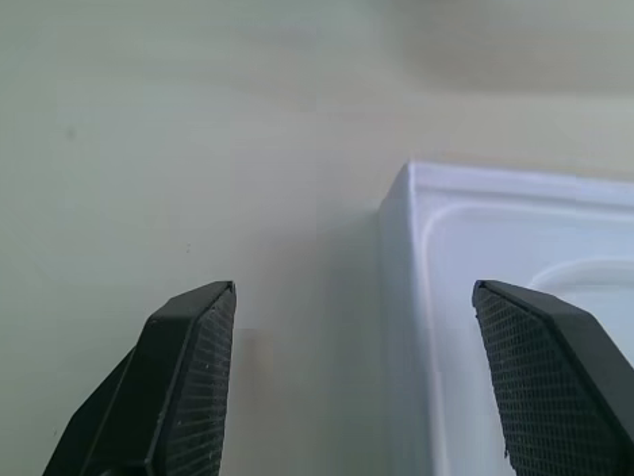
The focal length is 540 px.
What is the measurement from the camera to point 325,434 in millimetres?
109

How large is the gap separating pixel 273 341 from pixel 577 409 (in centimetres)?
6.8

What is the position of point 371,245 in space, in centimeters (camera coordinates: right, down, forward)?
(1.3, 0.2, 13.3)

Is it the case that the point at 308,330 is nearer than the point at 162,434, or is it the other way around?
the point at 162,434

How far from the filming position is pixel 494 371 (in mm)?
92

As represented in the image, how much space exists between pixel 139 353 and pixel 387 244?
73mm

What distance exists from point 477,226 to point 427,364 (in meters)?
0.040

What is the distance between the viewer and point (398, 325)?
11.6cm

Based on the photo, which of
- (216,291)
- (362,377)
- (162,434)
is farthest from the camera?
(362,377)

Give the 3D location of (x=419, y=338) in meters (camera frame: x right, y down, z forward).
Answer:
(0.021, 0.020, 0.107)

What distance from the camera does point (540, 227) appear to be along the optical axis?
0.131 m

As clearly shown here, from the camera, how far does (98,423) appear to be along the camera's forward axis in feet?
0.201

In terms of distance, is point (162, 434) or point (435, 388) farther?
point (435, 388)

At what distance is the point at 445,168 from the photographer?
12.7 cm

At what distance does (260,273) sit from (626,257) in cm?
9.1

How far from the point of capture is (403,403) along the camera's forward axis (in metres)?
0.109

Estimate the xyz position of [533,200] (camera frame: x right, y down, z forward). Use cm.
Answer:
(5.3, -0.9, 13.2)

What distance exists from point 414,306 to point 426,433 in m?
0.025

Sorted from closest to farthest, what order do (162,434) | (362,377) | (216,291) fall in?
(162,434)
(216,291)
(362,377)

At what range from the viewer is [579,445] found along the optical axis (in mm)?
64

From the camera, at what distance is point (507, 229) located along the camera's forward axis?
129mm

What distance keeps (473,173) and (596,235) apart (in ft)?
0.117

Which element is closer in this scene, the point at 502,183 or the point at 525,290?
the point at 525,290
